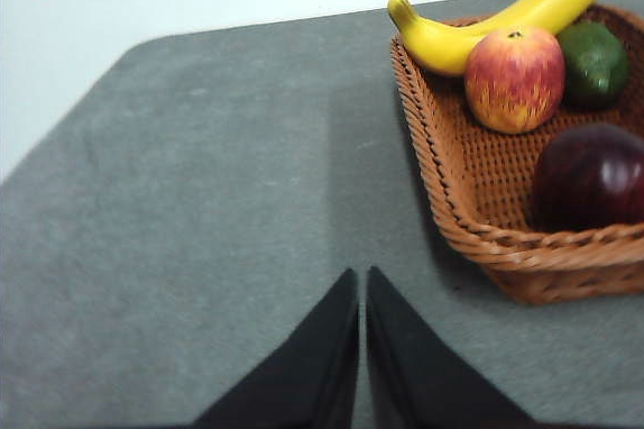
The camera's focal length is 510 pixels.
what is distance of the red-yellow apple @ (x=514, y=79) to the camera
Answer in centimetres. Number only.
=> 34
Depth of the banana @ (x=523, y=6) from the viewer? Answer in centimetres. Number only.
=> 41
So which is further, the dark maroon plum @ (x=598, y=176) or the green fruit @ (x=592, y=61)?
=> green fruit
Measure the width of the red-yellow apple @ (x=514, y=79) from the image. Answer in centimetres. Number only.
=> 7
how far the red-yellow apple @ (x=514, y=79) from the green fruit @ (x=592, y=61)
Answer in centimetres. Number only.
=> 7
